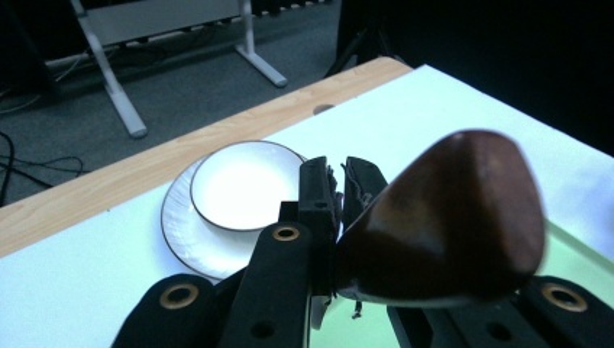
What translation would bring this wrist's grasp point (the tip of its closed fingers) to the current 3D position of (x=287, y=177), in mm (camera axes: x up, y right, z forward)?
(2, -30, 226)

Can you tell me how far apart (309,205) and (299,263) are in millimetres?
25

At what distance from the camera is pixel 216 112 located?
1509mm

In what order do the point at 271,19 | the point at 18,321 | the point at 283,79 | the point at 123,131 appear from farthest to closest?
the point at 271,19, the point at 283,79, the point at 123,131, the point at 18,321

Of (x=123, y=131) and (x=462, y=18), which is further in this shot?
(x=123, y=131)

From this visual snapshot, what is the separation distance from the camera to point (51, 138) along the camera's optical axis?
52.61 inches

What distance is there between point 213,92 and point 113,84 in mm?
458

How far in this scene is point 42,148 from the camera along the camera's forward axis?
1290mm

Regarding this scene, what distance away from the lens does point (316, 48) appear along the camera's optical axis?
6.646 feet

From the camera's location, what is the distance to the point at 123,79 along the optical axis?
1.669m

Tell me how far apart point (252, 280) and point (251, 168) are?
28.8cm

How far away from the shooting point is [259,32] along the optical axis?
213.9 centimetres

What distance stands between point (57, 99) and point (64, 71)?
230mm

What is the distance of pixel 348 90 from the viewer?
1.925 feet

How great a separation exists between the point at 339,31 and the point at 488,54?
0.733m

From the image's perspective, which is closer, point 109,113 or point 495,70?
point 495,70

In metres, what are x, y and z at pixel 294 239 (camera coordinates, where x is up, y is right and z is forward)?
(-0.015, -0.003, 0.073)

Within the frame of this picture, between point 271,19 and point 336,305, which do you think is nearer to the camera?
point 336,305

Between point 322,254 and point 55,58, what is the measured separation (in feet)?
6.580

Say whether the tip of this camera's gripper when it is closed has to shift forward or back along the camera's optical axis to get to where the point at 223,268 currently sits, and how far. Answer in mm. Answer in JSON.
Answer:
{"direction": "forward", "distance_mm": 174}

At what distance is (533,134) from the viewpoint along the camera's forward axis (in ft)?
1.616

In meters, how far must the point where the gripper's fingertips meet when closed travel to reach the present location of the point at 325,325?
0.209

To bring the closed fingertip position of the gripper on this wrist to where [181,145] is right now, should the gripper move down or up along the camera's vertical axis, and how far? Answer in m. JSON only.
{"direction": "up", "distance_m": 0.048}

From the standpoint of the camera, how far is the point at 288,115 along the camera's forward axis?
1.730 feet

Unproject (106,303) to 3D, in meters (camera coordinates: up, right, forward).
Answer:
(-0.119, -0.182, 0.285)

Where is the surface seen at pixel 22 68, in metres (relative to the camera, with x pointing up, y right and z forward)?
(0.428, -1.158, 1.274)

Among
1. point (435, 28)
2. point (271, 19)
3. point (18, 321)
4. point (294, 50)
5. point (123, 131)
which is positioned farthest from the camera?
point (271, 19)
